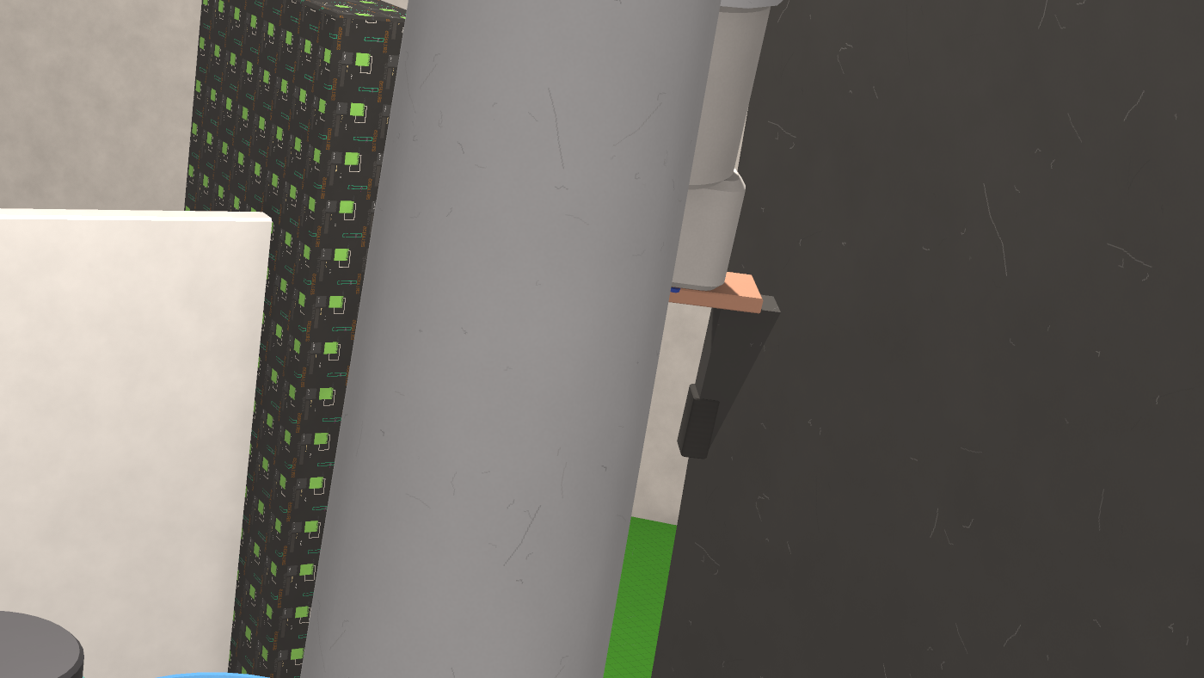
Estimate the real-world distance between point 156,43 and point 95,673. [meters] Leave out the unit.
1.64

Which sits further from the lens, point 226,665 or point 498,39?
point 226,665

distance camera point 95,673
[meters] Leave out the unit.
2.39

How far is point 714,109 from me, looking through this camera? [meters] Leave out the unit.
0.61

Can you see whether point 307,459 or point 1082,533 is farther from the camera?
point 307,459

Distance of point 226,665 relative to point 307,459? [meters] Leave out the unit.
0.38

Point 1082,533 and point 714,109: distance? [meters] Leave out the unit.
0.33

